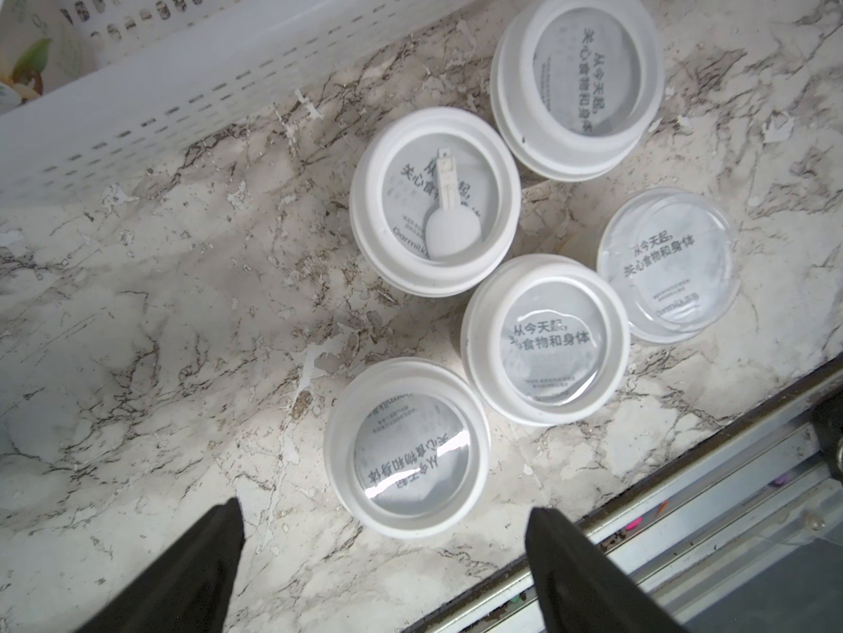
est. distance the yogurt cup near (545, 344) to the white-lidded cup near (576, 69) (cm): 10.8
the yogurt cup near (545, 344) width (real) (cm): 7.0
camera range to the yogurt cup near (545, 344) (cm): 14.9
